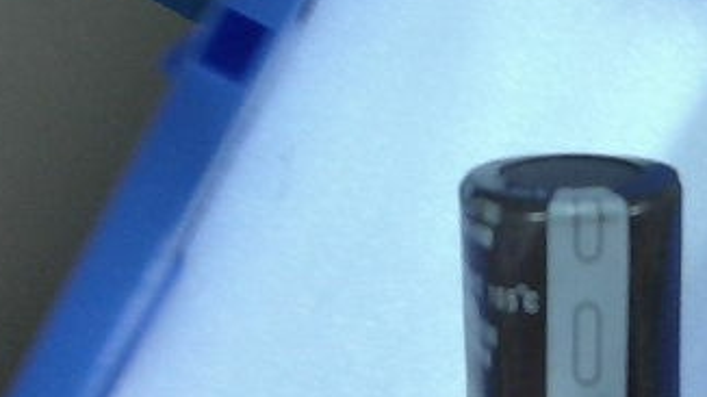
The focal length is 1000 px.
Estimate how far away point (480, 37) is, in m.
0.274
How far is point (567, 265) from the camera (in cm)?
12.4
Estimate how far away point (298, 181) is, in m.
0.274
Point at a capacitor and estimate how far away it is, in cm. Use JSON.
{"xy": [571, 235], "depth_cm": 12.4}
